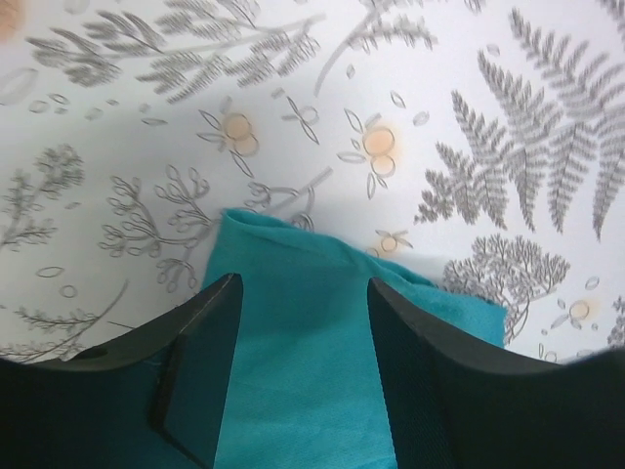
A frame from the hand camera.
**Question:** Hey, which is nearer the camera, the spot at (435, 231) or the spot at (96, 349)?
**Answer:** spot at (96, 349)

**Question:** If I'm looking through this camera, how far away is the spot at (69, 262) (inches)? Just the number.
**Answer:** 6.4

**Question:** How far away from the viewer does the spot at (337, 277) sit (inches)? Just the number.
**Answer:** 6.3

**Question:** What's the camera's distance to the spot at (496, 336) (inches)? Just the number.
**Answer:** 6.7

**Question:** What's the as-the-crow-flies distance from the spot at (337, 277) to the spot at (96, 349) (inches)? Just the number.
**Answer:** 3.9

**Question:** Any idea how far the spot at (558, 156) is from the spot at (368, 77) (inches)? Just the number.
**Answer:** 3.4

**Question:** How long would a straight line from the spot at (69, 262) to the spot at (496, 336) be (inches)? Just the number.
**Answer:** 7.5

